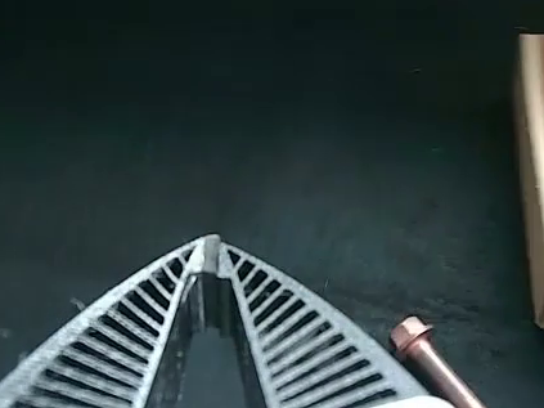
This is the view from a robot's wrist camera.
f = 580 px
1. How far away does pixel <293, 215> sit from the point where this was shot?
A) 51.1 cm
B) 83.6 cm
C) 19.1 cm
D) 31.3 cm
D
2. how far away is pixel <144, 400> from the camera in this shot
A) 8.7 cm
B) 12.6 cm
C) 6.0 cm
A
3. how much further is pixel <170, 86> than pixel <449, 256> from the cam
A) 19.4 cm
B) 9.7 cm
B
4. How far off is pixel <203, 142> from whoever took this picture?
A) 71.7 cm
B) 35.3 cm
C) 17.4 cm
B
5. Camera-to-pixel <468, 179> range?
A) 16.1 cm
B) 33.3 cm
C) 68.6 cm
B
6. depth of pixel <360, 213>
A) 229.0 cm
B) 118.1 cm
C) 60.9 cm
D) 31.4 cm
D
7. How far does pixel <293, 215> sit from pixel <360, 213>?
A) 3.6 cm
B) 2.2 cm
A
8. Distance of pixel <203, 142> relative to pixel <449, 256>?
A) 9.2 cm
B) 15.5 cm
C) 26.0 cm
B
